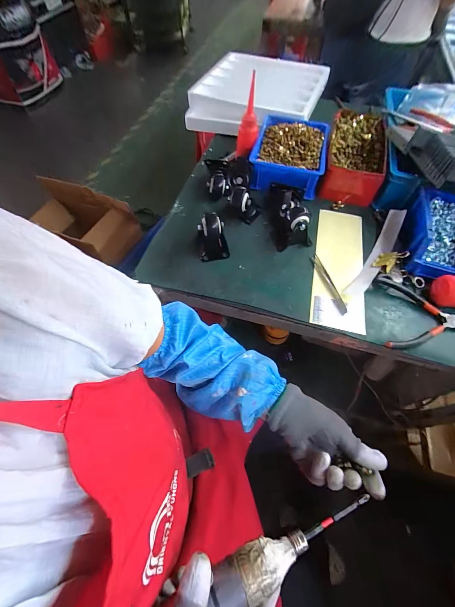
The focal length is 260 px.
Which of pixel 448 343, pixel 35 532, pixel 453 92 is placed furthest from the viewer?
pixel 453 92

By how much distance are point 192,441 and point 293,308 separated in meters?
0.27

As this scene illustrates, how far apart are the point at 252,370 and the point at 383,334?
22.0 cm

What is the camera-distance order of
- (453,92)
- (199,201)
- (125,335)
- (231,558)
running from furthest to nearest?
(453,92) → (199,201) → (231,558) → (125,335)

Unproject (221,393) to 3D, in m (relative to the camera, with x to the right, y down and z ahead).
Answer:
(-0.008, 0.120, 0.349)

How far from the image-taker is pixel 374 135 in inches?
23.59

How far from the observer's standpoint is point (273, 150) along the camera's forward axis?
568mm

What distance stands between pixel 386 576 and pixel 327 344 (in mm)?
875

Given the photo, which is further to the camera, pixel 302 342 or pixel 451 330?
pixel 302 342

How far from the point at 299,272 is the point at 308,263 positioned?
29 mm

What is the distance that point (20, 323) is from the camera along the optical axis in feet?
0.49

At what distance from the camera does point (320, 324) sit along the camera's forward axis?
41.2cm

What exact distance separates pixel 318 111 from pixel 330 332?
762 mm

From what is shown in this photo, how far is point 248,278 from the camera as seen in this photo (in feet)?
1.51

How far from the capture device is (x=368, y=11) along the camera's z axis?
0.79 meters

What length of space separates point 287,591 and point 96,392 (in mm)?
610

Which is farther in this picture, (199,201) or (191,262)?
(199,201)

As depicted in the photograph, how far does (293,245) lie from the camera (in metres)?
0.50

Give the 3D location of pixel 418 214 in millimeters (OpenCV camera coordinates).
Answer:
(344, -160, 471)

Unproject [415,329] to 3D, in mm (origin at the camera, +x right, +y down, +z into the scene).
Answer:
(297, 41, 413)

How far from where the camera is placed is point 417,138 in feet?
1.48

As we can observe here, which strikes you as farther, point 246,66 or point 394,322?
point 246,66

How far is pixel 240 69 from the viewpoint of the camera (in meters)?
0.77
